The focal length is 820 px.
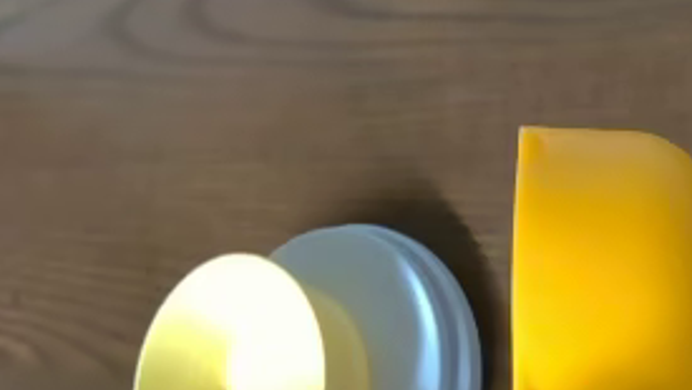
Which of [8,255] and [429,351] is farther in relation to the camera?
[8,255]

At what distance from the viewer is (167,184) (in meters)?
0.564

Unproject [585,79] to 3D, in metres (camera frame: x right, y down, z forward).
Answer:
(0.115, -0.056, 0.387)

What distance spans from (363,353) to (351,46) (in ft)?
0.658

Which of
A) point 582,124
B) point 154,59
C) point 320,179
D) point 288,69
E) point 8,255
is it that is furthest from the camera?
point 8,255

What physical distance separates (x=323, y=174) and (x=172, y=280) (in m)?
0.128

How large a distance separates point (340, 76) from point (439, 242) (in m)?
0.128

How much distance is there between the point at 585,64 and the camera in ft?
1.276

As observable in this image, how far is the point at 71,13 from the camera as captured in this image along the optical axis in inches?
27.16

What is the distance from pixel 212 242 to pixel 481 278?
19.4 cm

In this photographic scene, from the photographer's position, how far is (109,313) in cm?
56.6

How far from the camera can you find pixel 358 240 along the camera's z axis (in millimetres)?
398

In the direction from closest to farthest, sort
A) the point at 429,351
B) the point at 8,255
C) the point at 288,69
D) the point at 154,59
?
the point at 429,351
the point at 288,69
the point at 154,59
the point at 8,255

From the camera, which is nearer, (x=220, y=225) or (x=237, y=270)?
(x=237, y=270)

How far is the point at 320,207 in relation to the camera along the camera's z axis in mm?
474

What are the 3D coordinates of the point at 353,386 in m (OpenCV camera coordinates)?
(0.004, 0.082, 0.348)

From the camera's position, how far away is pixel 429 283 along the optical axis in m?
0.372

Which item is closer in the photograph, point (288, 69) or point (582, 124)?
point (582, 124)

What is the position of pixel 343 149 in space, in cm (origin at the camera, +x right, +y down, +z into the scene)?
(0.1, -2.5, 47.3)

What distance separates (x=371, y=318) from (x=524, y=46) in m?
0.159

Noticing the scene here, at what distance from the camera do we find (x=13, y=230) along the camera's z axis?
66.2 centimetres

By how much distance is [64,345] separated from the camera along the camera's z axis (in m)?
0.586

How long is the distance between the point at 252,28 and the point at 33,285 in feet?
0.812
